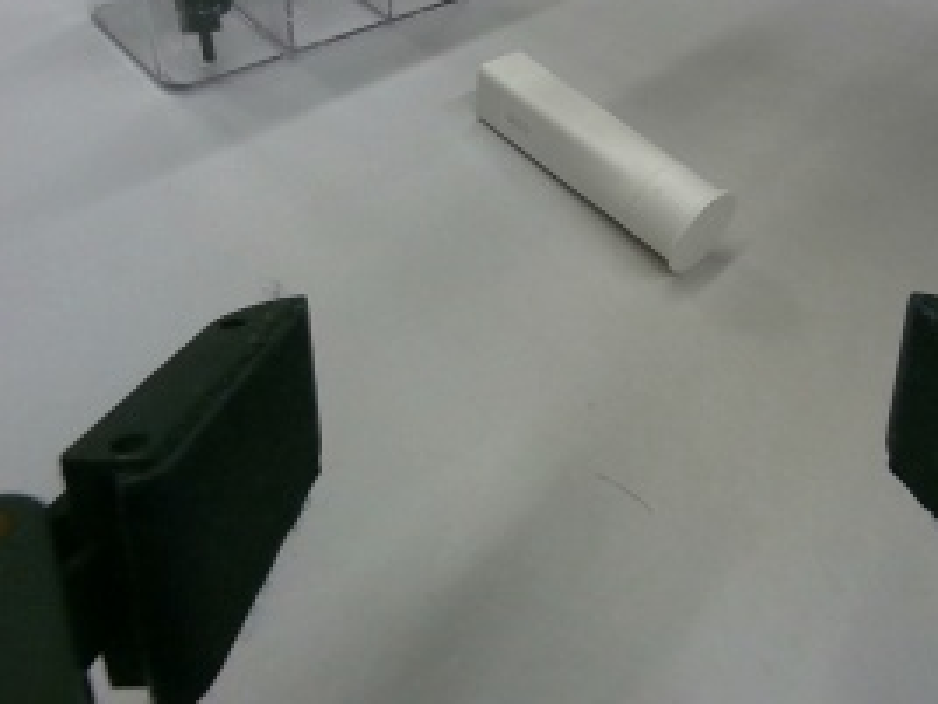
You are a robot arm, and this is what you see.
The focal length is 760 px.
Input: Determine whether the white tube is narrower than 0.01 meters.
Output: No.
